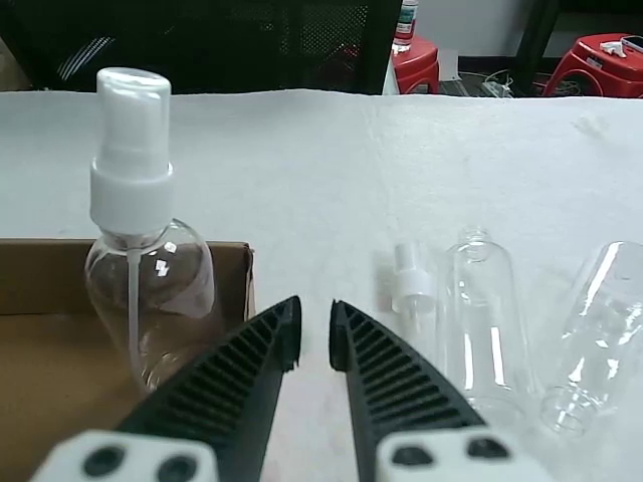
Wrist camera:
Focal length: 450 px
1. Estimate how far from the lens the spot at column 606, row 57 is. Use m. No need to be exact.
1.41 meters
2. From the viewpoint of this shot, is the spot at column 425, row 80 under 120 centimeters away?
nope
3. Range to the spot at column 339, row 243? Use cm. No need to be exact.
29 centimeters
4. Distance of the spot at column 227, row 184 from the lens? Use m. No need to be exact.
0.32 meters
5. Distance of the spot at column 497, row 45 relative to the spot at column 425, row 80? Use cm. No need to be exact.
75 centimeters
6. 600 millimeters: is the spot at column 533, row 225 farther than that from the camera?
nope
